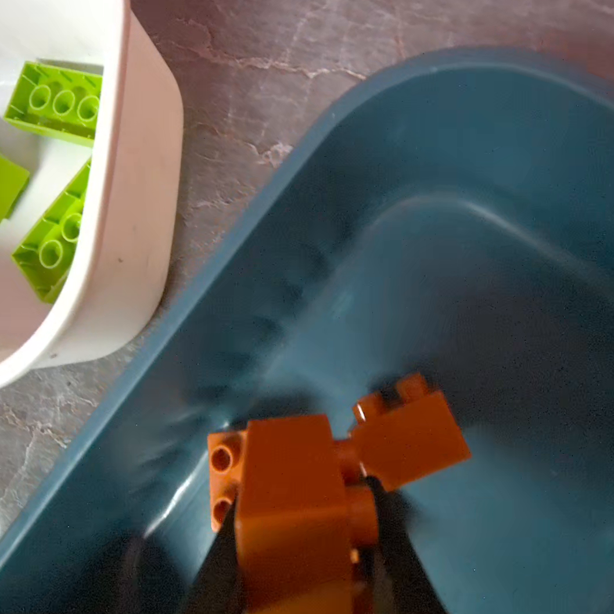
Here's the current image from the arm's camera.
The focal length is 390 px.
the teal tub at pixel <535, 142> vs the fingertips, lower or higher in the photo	higher
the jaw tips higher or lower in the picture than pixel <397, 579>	higher
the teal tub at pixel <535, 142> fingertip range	11.1 cm
